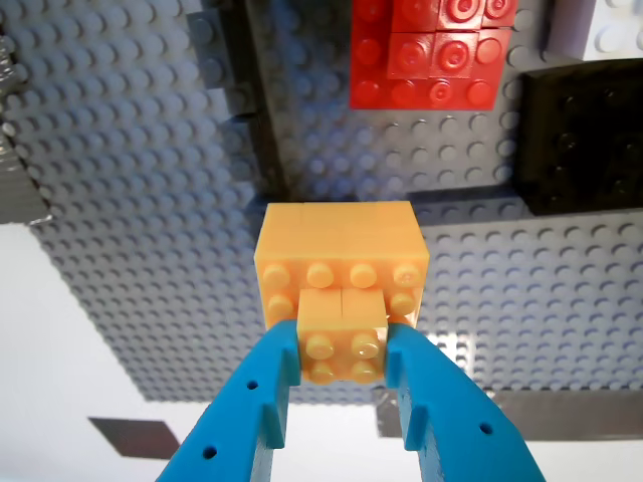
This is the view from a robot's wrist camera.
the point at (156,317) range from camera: 15.9 centimeters.
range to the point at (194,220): 12.7 centimeters.
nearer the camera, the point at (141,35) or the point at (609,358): The point at (141,35).
